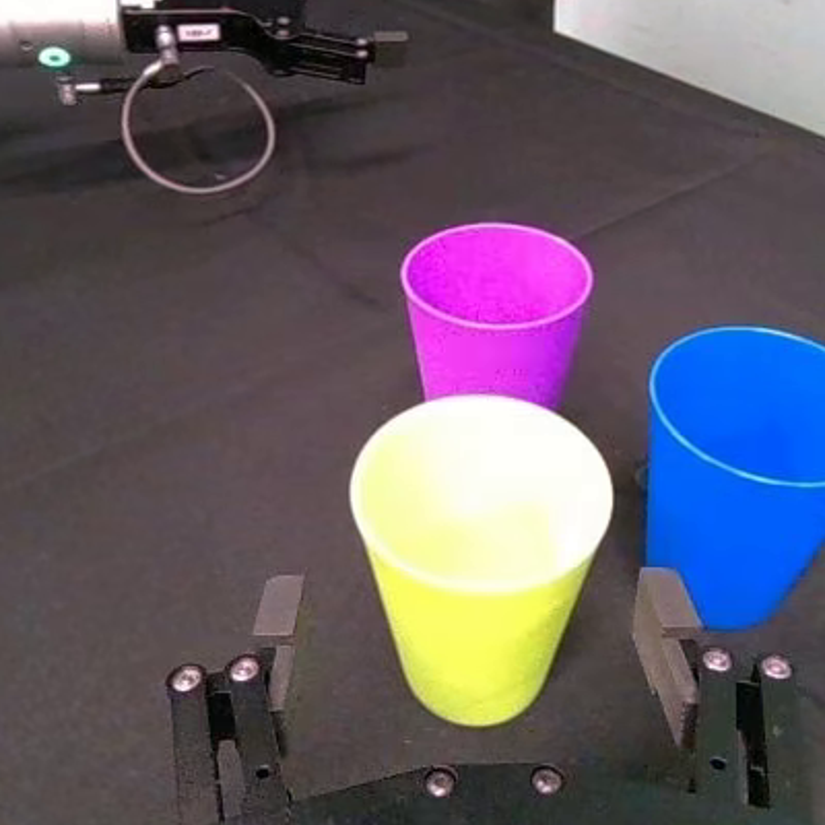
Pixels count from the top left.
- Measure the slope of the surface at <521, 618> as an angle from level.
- 82°
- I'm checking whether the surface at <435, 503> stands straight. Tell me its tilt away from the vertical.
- 14°
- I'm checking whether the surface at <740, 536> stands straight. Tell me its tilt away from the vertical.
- 9°
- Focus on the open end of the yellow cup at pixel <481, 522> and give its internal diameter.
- 2.3 inches
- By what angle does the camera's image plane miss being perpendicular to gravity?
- 46°
